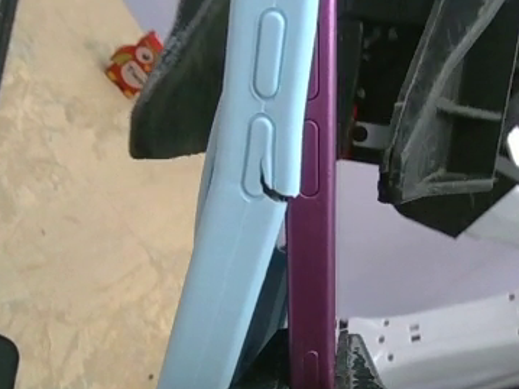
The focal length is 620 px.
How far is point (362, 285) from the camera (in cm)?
86.9
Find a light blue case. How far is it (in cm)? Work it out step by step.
Pixel: (250, 175)
Edge pixels: (206, 162), (300, 178)
Size in the image = √((300 - 206)² + (178 - 162)²) = 95 px
Physical size ≈ 1.4 cm
Depth = focal length · physical size / size in the image = 620 · 1.4 / 95 = 9.1 cm
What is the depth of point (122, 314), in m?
0.544
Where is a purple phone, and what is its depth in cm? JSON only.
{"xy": [310, 211], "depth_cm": 9.4}
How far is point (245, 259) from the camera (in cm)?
9.2
